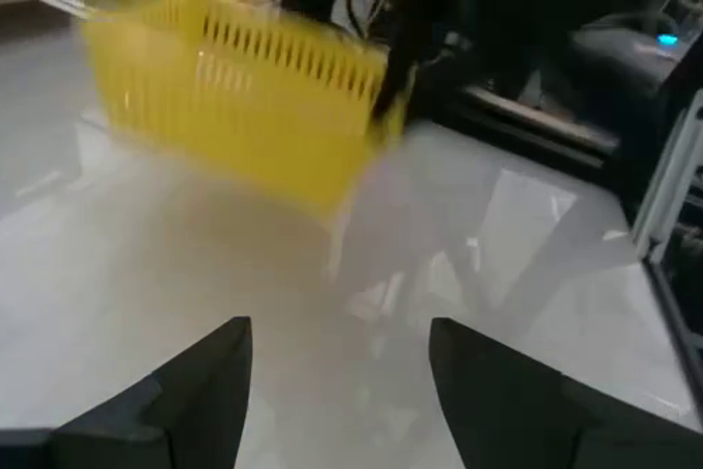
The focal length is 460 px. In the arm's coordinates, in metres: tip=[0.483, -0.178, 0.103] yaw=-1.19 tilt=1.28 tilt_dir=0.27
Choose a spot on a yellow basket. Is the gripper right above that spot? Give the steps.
Yellow basket: at (242, 91)
Going straight down, the gripper lands: below the picture
Offset right in the picture ~ -0.040 m
Offset up in the picture ~ 0.141 m
Picture right, in the arm's axes = (cos(yaw), sin(yaw)) = (cos(-1.19), sin(-1.19)) = (0.372, -0.928)
Picture up, in the arm's axes = (-sin(yaw), cos(yaw)) = (0.928, 0.372)
Move = offset right * picture right + offset up * picture up = -0.040 * (0.372, -0.928) + 0.141 * (0.928, 0.372) = (0.116, 0.090) m
Goal = tip + move = (0.483, -0.178) + (0.116, 0.090) = (0.599, -0.088) m
Length of the move = sqrt(0.116**2 + 0.090**2) = 0.147 m
Lined up (within 0.02 m)? 0.147 >= 0.02, so no
